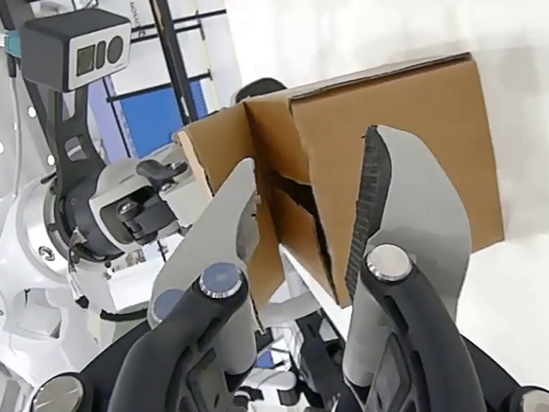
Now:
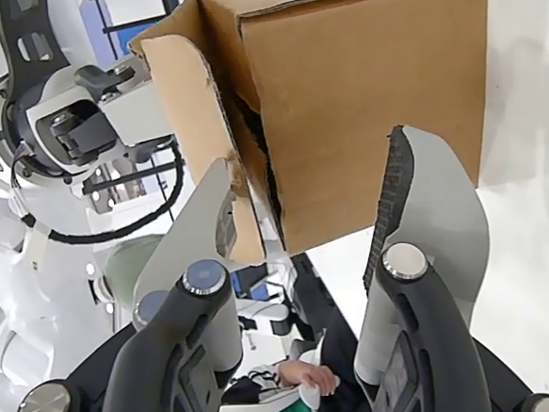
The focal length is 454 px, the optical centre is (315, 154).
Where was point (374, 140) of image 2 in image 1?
hidden
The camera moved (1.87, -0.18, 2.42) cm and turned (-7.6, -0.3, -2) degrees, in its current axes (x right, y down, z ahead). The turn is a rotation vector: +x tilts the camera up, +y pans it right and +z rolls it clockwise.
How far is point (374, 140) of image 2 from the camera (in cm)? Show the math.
Match in image 1: hidden, so can't triangulate
Depth ≈ 14.4 cm
